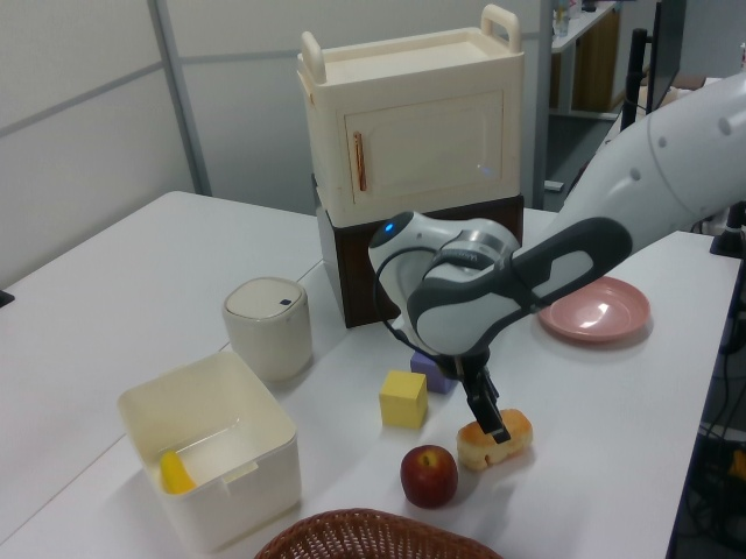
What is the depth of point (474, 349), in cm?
76.8
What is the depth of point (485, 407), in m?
0.919
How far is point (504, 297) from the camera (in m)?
0.713
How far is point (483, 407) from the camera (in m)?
0.919
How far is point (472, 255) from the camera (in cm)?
78.6
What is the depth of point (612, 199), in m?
0.649
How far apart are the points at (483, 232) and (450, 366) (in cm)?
20.4
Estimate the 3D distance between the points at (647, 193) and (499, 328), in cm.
20.2
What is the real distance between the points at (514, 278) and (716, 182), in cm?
19.7
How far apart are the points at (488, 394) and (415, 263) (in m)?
0.240
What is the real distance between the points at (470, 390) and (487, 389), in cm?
3.0
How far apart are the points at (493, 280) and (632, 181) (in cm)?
16.0
